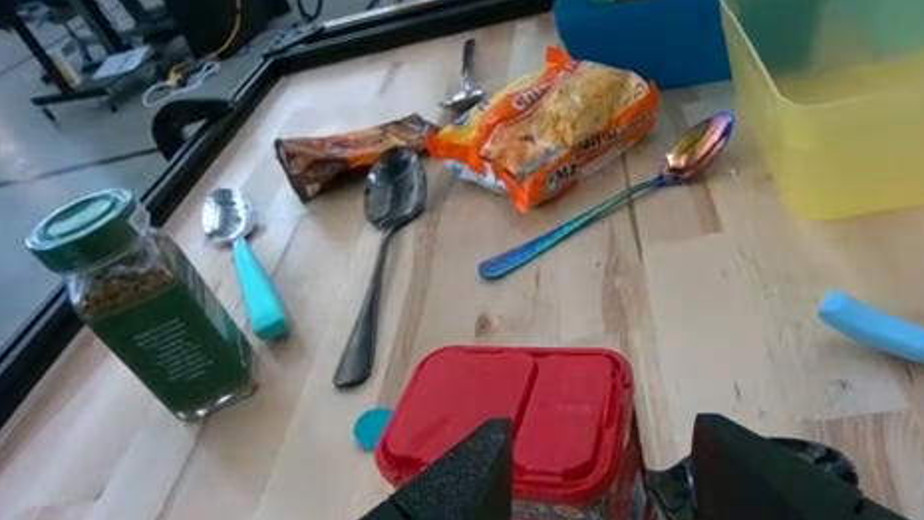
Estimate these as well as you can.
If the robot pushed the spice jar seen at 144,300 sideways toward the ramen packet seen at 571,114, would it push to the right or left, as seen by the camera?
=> right
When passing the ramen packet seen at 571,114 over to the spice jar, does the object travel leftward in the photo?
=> yes
